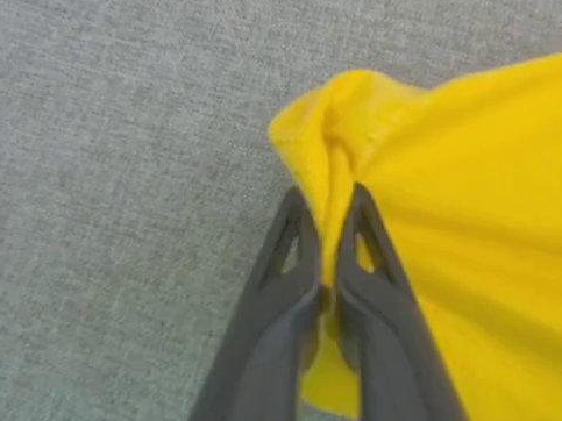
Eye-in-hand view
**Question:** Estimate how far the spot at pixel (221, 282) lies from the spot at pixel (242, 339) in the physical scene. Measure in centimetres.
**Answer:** 5.4

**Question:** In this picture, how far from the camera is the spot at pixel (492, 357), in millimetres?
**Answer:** 119

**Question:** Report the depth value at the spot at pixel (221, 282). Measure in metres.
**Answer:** 0.127

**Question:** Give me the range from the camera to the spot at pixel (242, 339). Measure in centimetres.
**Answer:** 7.4

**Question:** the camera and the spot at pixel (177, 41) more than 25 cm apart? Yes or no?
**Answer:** No

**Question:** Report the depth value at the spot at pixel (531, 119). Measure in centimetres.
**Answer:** 12.9

